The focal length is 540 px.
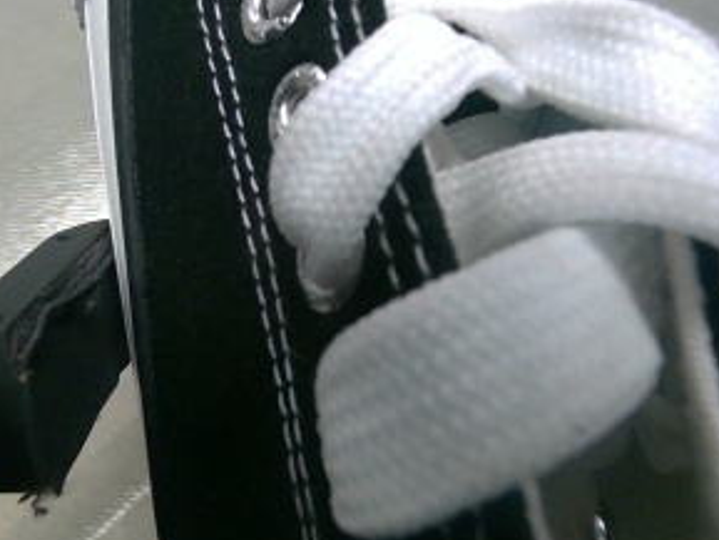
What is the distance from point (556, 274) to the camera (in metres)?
0.049

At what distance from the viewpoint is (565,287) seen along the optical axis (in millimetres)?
49

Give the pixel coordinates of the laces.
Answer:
[486, 372]

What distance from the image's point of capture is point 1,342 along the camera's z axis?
65 millimetres

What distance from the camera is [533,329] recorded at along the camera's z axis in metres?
0.049

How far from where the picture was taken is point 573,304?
0.162ft
